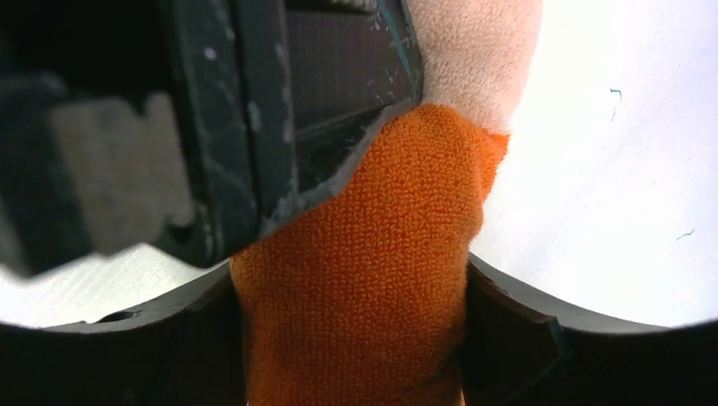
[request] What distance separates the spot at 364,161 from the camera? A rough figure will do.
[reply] Approximately 82mm
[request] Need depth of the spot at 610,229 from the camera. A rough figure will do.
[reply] Approximately 224mm
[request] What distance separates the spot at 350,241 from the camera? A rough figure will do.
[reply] Approximately 83mm
